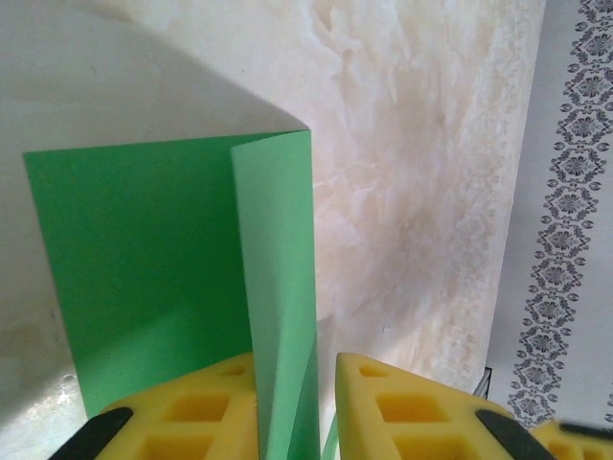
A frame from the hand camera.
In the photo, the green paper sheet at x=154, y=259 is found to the left of the gripper.
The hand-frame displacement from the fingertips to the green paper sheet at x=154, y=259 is 4.0 cm left, 2.1 cm up and 1.9 cm forward.
